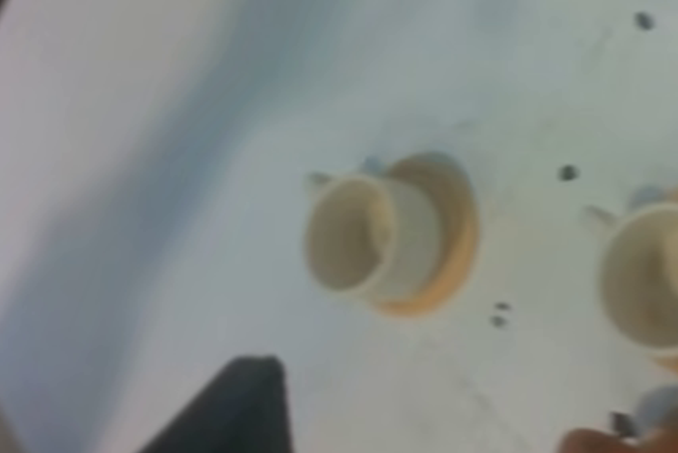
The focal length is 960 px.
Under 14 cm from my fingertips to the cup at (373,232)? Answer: No
